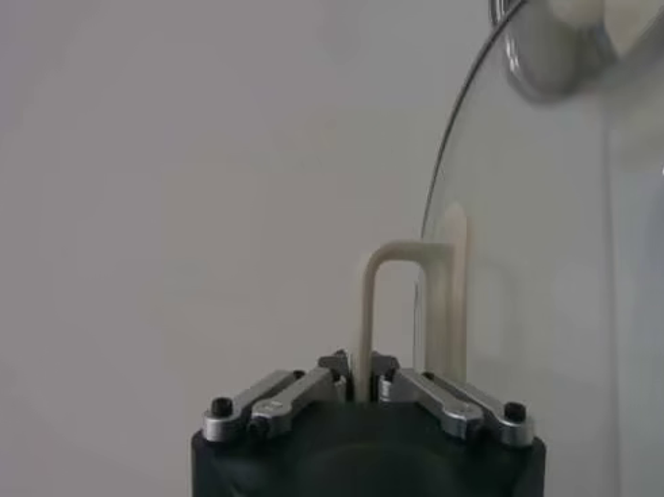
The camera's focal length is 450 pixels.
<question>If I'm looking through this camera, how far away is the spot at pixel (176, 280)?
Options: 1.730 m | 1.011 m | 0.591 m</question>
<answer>0.591 m</answer>
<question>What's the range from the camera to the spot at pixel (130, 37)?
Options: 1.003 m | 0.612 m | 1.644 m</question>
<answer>0.612 m</answer>
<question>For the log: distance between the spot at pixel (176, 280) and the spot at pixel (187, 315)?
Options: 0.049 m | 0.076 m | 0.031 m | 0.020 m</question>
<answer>0.049 m</answer>
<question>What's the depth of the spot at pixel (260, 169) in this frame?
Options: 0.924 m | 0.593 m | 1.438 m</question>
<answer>0.593 m</answer>
